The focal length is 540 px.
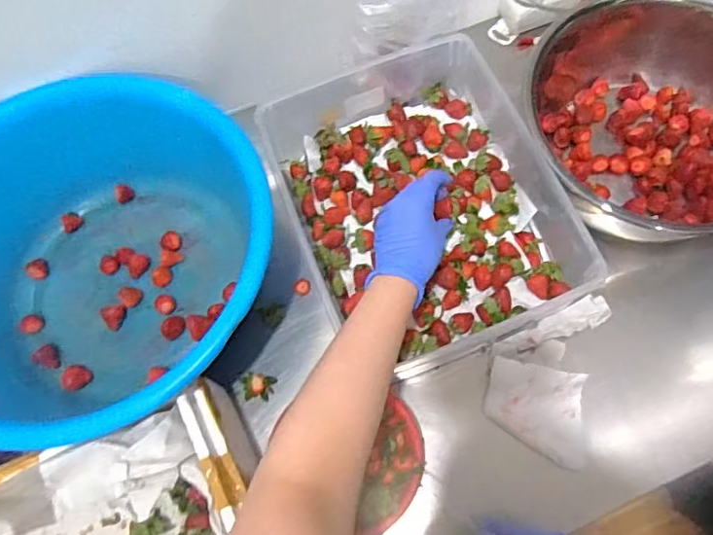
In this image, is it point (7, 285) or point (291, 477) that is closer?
point (291, 477)

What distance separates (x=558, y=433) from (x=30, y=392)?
1.914 ft

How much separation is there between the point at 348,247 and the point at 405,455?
0.249 meters

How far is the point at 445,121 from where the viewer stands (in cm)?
71.0

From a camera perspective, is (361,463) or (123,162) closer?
(361,463)

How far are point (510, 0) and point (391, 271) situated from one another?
48.9 cm

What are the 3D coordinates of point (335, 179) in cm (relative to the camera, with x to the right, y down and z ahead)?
(-2.6, -11.1, 68.8)

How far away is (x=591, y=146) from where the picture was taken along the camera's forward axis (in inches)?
28.69

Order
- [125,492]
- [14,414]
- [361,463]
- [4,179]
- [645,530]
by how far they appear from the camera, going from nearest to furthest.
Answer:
[361,463]
[125,492]
[14,414]
[4,179]
[645,530]

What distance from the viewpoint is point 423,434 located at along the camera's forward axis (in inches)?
24.31

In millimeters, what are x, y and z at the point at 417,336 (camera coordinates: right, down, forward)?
(71, 79, 622)

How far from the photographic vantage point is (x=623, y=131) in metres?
0.705

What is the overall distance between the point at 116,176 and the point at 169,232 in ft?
0.370

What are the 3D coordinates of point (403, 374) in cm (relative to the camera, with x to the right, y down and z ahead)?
(5.6, 12.5, 63.4)

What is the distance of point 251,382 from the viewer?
0.651 meters

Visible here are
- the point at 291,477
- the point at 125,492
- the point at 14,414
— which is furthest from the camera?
the point at 14,414

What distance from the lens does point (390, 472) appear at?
552 mm

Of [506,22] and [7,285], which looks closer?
[7,285]

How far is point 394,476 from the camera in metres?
0.552

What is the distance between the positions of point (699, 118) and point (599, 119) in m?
0.128

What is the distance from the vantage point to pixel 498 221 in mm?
656

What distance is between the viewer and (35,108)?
663 mm

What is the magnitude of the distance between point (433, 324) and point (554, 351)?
147 millimetres
